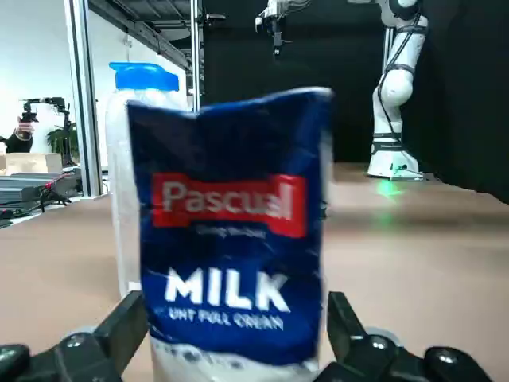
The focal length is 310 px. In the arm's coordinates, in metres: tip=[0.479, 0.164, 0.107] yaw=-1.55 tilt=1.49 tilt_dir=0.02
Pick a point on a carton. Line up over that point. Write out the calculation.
Carton: at (235, 239)
Going straight down, the gripper lands: below the picture
Gap right in the picture ≈ 0.002 m
Gap up in the picture ≈ -0.034 m, ignoring height (the point only appears above the landing spot because of the viewpoint)
Picture right, in the arm's axes = (cos(yaw), sin(yaw)) = (cos(-1.55), sin(-1.55)) = (0.021, -1.000)
Picture up, in the arm's axes = (-sin(yaw), cos(yaw)) = (1.000, 0.021)
Move = gap right * picture right + gap up * picture up = 0.002 * (0.021, -1.000) + (-0.034) * (1.000, 0.021) = (-0.034, -0.003) m
New position = tip + move = (0.479, 0.164) + (-0.034, -0.003) = (0.445, 0.161) m
Distance to move = sqrt((-0.034)^2 + (-0.003)^2) = 0.034 m
Lined up to begin with (within 0.02 m)? 0.034 >= 0.02, so no
